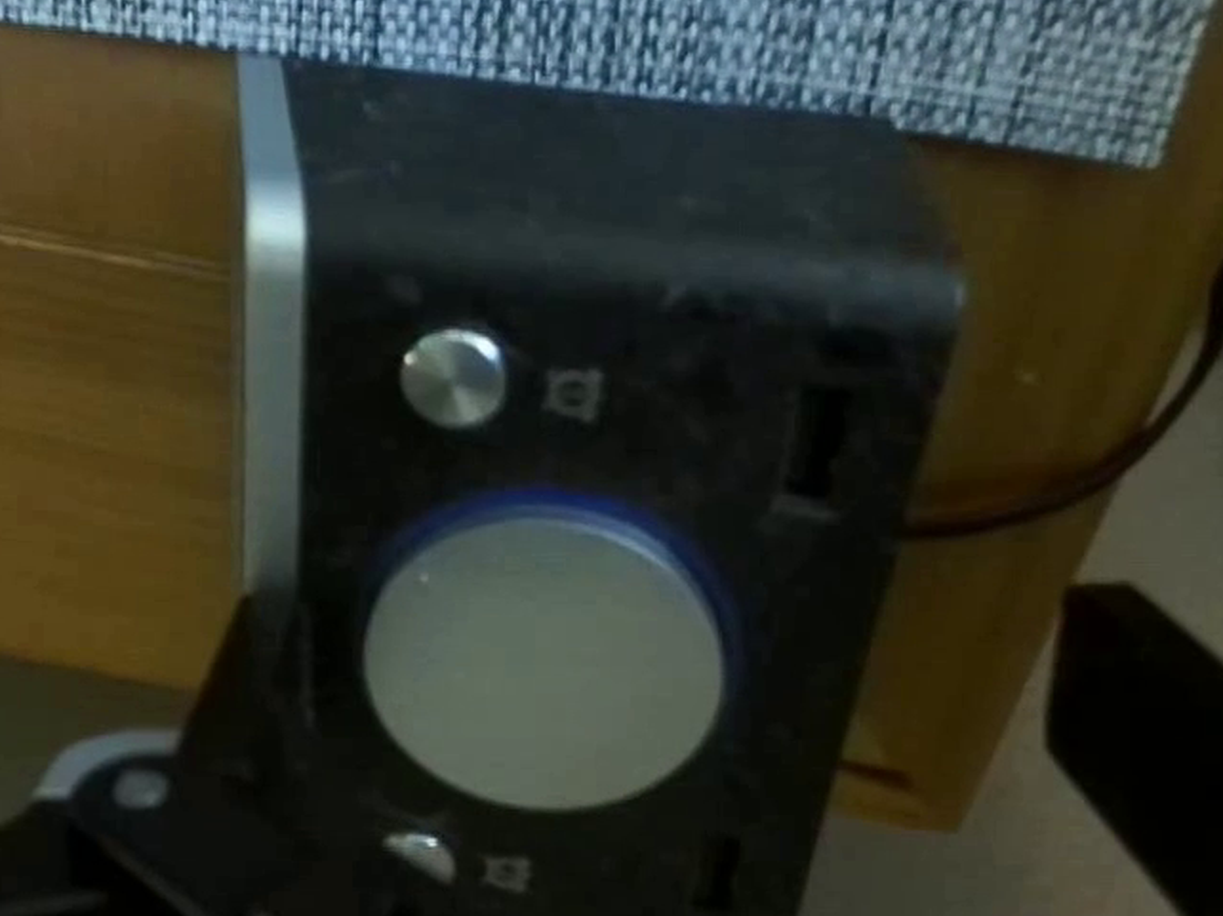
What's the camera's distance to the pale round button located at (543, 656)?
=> 0.15 m
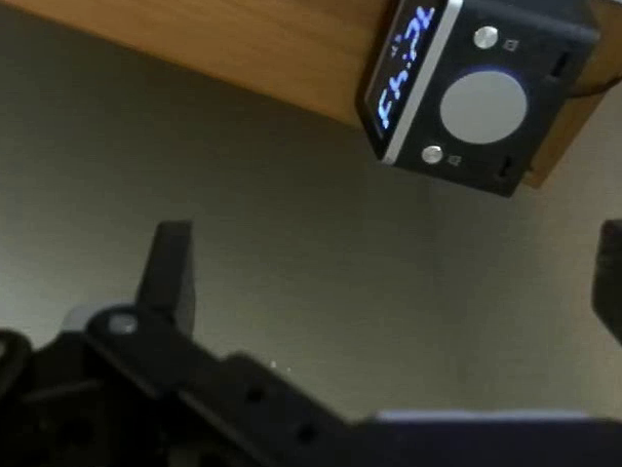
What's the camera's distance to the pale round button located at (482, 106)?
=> 0.34 m
